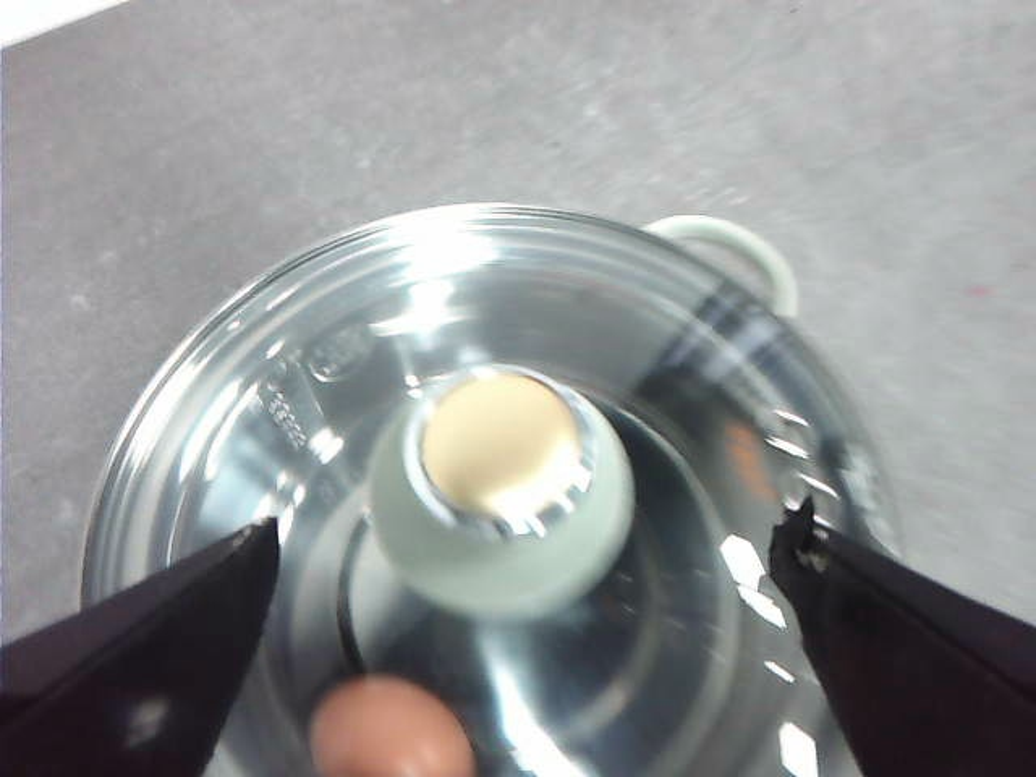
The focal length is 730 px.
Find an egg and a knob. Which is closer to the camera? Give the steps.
Egg: at (390, 734), depth: about 24.5 cm
Knob: at (499, 504), depth: about 17.9 cm
Depths: 17.9 < 24.5
Closer: knob
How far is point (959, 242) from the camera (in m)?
0.47
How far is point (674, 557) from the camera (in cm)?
31.1
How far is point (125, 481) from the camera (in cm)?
23.2
